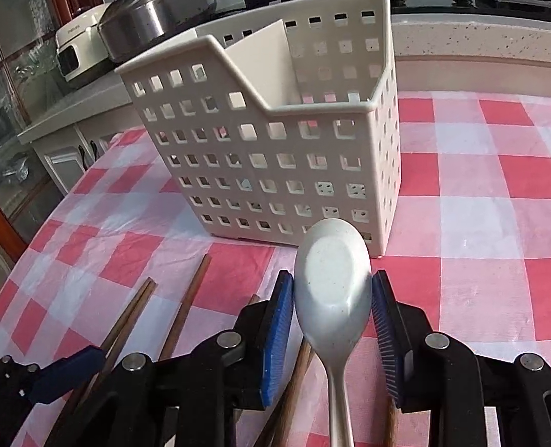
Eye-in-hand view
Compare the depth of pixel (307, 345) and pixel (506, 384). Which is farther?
pixel (307, 345)
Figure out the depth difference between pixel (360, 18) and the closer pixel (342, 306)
0.041 m
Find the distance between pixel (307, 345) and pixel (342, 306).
0.063 m
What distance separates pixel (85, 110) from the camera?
0.553 m
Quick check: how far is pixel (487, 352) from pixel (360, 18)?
0.199 m
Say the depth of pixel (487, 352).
0.126 m
